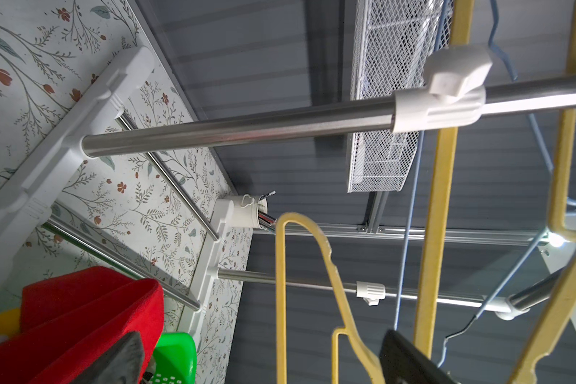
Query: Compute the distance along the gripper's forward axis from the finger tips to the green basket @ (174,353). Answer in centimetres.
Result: 18.2 centimetres ahead.
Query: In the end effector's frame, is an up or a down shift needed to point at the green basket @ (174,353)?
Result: It's down in the gripper's frame.
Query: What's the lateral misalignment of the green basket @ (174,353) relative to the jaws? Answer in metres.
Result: 0.135 metres left, roughly.
